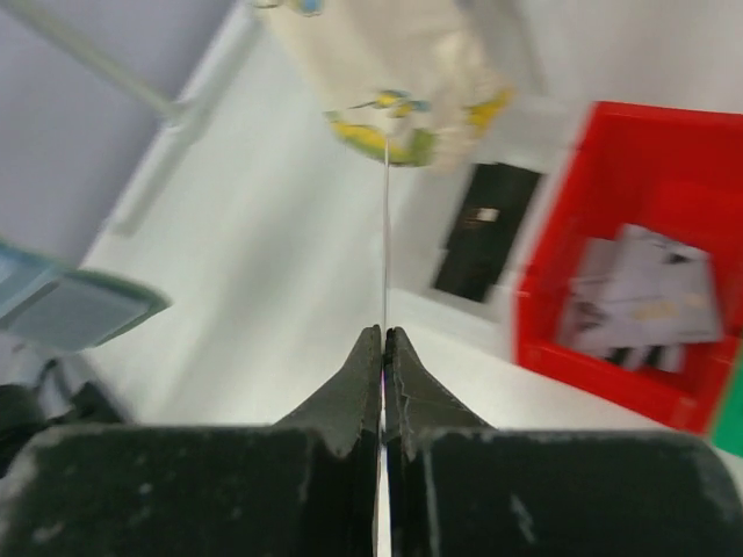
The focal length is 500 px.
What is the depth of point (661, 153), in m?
0.333
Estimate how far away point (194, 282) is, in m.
0.597
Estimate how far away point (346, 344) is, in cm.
46.2
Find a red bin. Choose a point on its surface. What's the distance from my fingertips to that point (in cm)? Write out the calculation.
Where the fingertips would meet: at (383, 336), depth ≈ 15.0 cm
Red bin: at (686, 173), depth ≈ 34.1 cm
Forward = object depth - fingertip depth = 34.1 - 15.0 = 19.1 cm
Right of the fingertips ≈ 20.6 cm
Down from the fingertips ≈ -9.0 cm
Total distance = √(forward² + right² + down²) = √(19.1² + 20.6² + (-9.0)²) = 29.5 cm
